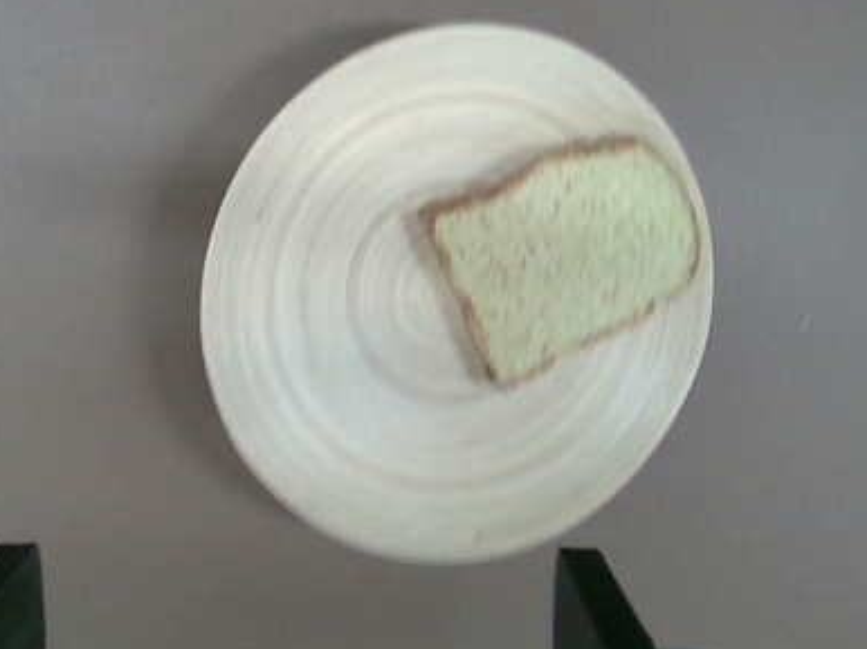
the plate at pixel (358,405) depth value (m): 0.505
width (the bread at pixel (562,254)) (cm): 14.2
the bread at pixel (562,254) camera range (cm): 49.8
